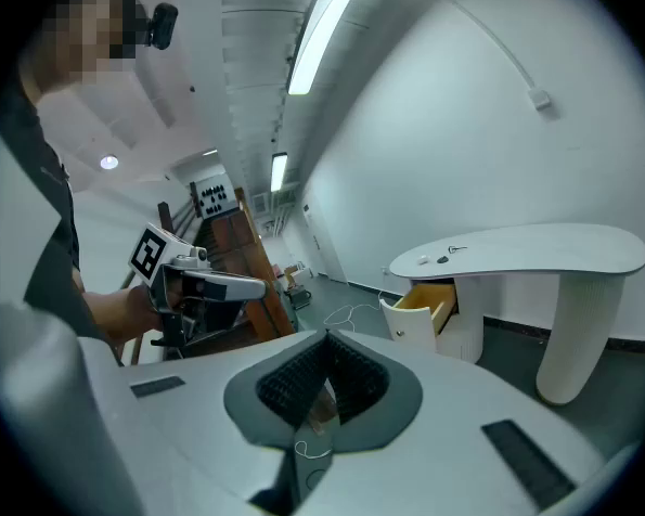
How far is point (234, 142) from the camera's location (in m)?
1.453

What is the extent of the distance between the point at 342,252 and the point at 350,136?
1.882 metres

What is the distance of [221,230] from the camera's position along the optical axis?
0.658 metres

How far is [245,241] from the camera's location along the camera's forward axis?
0.688 metres

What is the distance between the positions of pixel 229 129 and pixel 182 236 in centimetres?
262.1

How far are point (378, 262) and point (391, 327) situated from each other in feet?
4.793

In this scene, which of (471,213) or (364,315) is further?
(364,315)

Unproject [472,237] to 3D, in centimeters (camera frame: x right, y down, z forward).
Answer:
(87.5, -11.0, 74.0)

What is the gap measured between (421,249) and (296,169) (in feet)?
10.133

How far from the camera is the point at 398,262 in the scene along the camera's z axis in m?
0.920

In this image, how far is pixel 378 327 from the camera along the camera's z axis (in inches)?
63.70

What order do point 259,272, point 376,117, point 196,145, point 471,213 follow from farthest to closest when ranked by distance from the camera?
point 196,145
point 376,117
point 471,213
point 259,272

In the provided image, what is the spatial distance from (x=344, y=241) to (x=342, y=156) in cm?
131.0

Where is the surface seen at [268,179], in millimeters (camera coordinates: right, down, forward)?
(-1130, -1613, 3074)

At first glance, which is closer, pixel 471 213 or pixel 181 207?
pixel 471 213

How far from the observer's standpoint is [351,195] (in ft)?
6.467

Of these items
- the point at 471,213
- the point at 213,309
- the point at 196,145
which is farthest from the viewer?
the point at 196,145

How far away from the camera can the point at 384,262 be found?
6.301ft

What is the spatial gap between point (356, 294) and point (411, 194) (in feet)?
6.190

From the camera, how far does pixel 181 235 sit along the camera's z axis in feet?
8.954

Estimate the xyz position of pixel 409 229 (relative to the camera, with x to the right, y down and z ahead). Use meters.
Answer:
(0.797, -0.261, 1.369)

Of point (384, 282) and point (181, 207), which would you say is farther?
point (181, 207)

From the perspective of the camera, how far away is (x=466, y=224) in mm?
863
